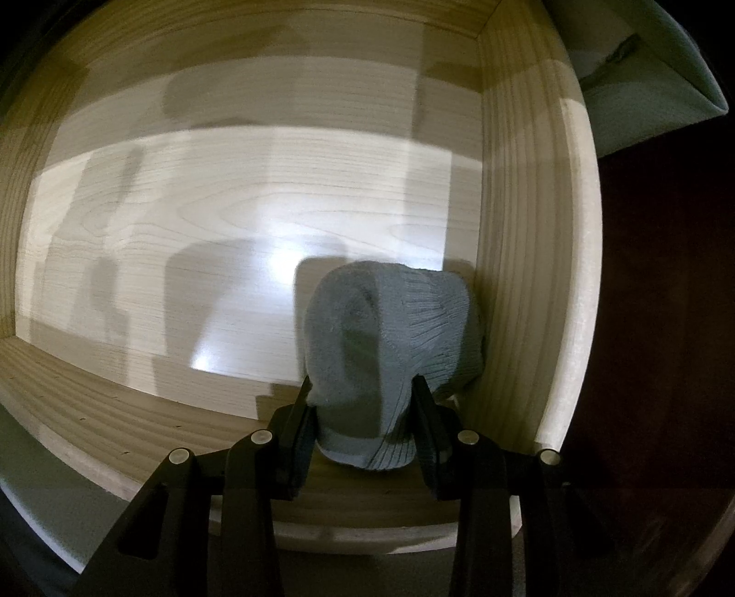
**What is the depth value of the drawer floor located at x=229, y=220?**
About 14.5 cm from the camera.

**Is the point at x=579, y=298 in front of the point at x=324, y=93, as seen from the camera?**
Yes

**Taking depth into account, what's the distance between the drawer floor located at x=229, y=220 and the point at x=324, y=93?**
I'd say 10.3 cm.

